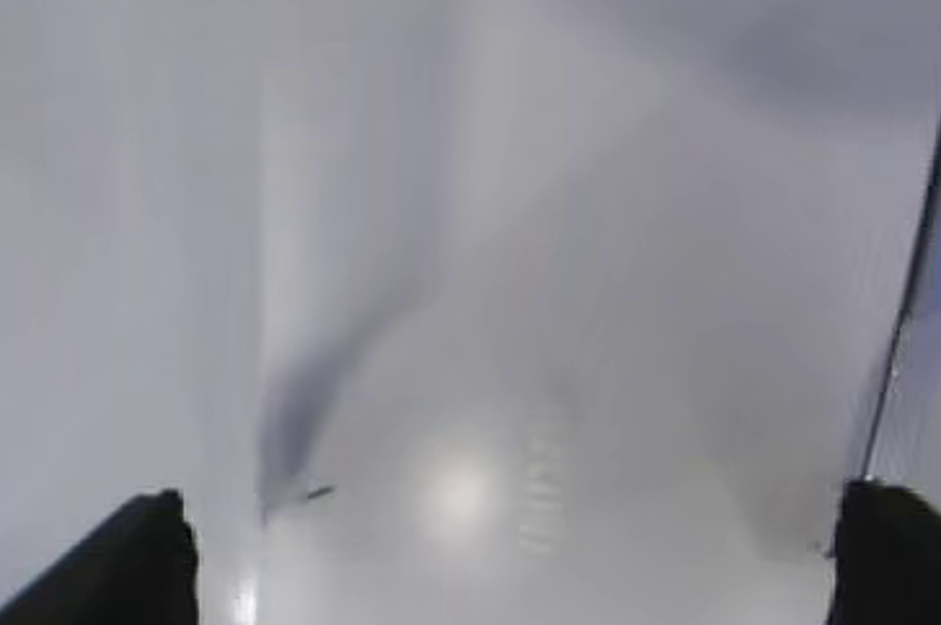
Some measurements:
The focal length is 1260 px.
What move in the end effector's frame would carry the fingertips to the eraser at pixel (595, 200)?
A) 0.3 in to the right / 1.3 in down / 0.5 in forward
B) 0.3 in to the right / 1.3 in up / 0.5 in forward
B
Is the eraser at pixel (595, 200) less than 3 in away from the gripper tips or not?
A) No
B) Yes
B
